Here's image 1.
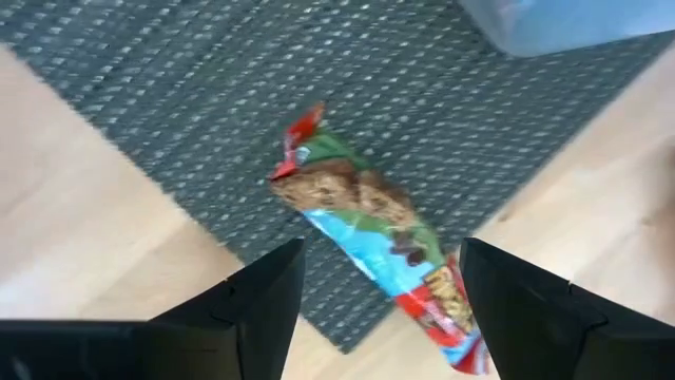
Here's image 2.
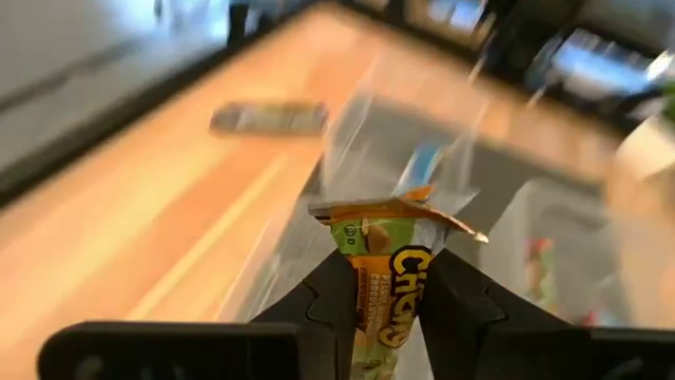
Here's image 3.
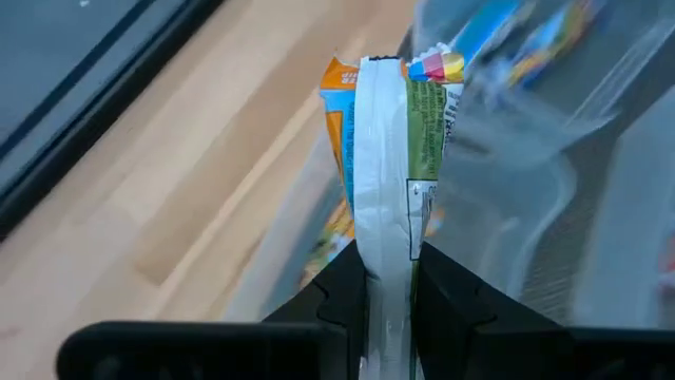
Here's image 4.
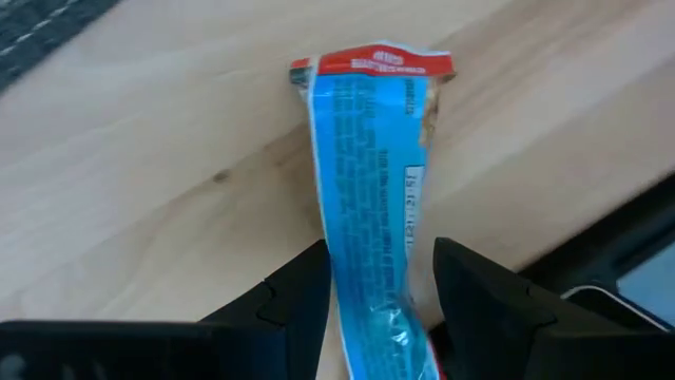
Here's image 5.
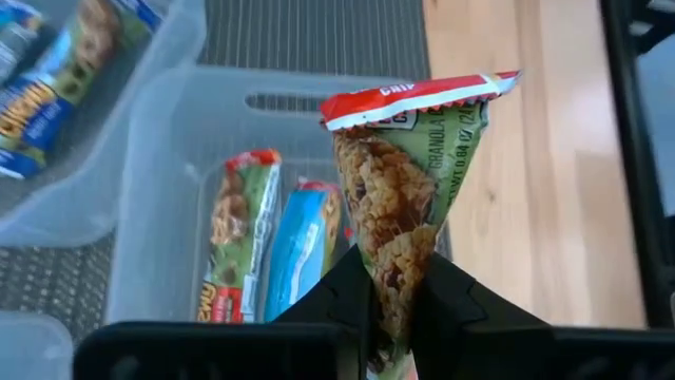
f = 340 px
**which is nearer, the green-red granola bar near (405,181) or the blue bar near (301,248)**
The green-red granola bar

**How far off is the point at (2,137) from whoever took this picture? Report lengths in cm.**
18.0 centimetres

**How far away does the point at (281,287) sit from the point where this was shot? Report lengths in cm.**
17.8 centimetres

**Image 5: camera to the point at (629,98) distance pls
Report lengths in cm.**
30.1 centimetres

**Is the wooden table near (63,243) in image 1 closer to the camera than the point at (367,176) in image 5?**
Nope

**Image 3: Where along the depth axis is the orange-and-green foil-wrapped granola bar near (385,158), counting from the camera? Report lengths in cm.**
8.7 centimetres

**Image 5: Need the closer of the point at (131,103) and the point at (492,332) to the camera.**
The point at (492,332)

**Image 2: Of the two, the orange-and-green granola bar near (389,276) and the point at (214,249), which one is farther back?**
The point at (214,249)

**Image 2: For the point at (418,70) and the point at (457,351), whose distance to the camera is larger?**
The point at (418,70)

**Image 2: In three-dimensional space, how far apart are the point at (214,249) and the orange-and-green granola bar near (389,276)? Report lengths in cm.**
25.1 centimetres

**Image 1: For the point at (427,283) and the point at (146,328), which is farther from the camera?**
The point at (427,283)

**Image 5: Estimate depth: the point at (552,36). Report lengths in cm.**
31.5 centimetres

